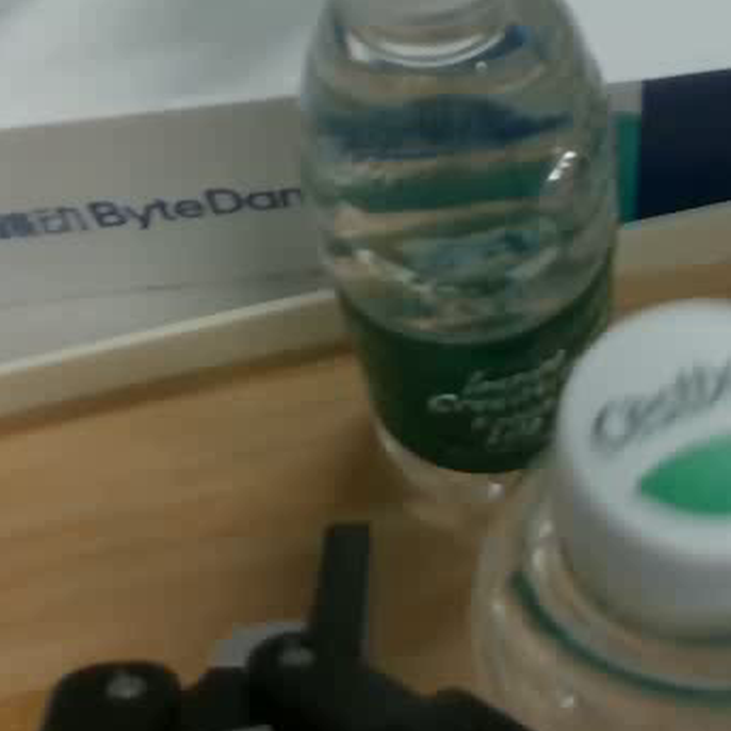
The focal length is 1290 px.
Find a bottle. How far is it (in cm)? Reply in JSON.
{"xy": [459, 120], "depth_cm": 21.6}
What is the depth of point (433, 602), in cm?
32.9
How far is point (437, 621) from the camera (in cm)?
32.7
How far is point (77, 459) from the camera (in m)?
0.36
